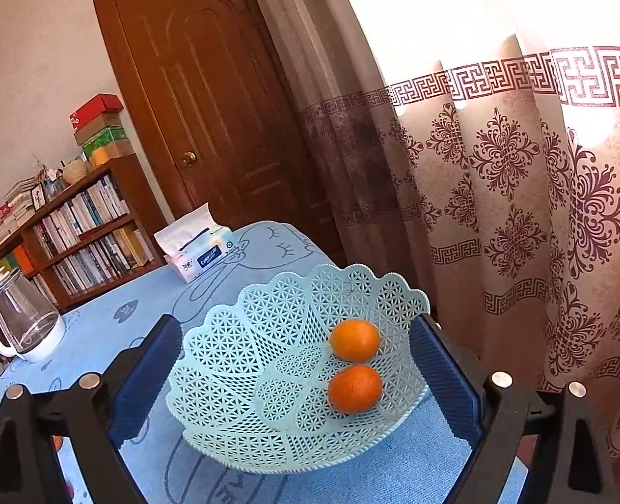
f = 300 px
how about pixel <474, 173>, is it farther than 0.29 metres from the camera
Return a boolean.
true
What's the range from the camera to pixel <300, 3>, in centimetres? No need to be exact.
74 centimetres
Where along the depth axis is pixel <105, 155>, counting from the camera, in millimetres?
1073 millimetres
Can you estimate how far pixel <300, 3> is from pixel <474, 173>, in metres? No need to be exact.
0.81 metres
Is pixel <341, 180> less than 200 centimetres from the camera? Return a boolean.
true
